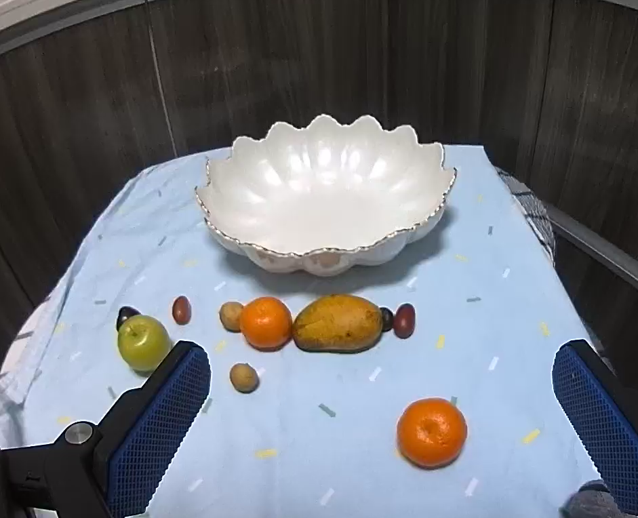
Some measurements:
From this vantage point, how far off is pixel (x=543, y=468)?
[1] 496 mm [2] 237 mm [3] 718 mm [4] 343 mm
2
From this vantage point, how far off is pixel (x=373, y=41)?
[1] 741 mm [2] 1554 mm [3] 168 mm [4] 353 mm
1
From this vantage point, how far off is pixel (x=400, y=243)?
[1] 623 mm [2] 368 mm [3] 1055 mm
2
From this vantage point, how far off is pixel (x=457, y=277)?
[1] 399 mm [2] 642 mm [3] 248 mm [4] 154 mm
1
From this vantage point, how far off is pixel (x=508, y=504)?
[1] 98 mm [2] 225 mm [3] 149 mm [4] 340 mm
2
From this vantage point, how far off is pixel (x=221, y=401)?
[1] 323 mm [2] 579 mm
1
